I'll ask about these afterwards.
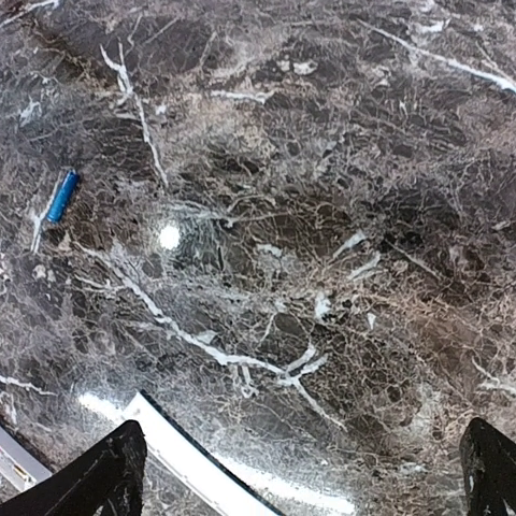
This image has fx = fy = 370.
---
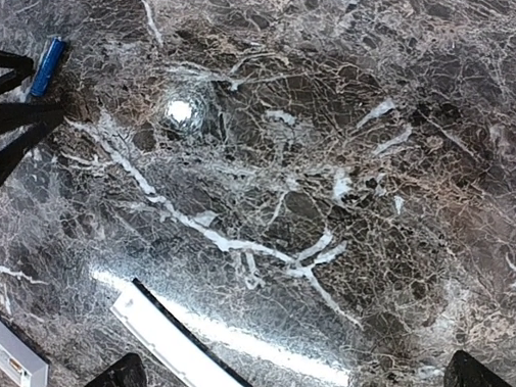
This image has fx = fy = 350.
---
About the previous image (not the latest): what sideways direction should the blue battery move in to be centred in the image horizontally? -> right
